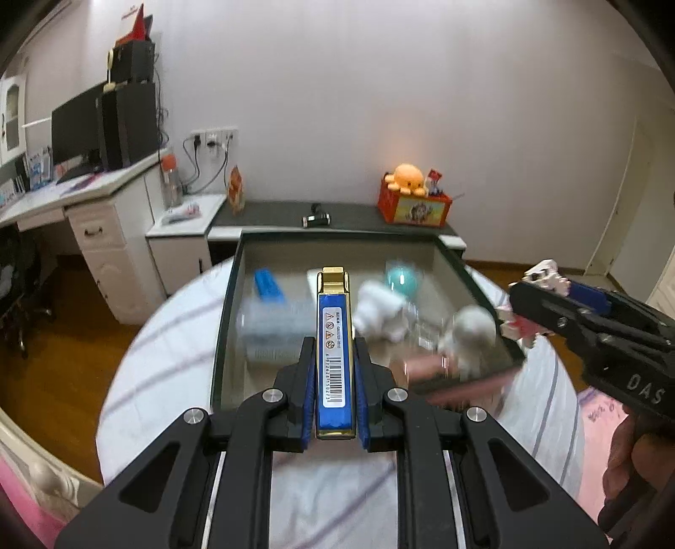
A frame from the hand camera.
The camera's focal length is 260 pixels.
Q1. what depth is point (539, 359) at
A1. About 25.6 centimetres.

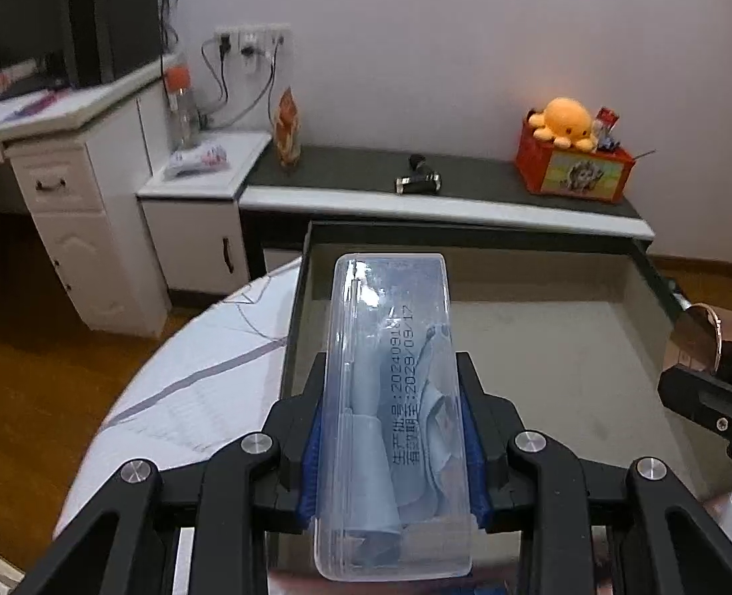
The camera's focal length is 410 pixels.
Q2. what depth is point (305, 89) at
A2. About 113.7 centimetres.

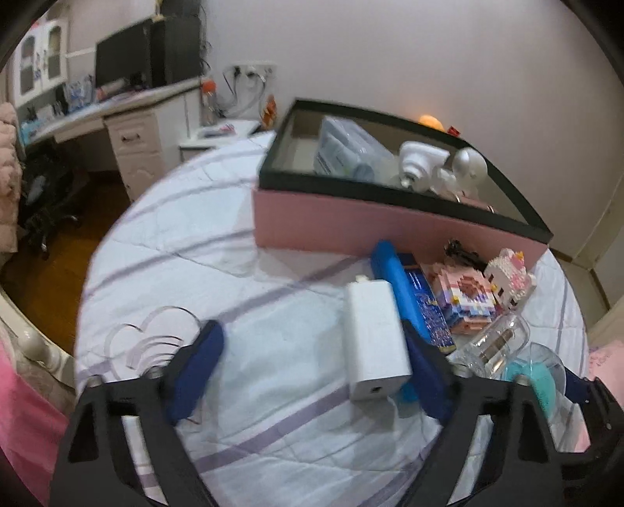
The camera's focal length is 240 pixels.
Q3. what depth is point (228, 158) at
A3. About 25.3 centimetres.

